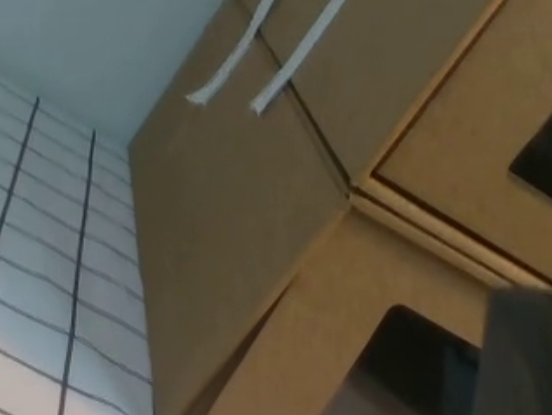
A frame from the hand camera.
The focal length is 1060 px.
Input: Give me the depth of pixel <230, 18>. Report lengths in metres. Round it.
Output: 0.76 m
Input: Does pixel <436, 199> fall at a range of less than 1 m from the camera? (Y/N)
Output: Y
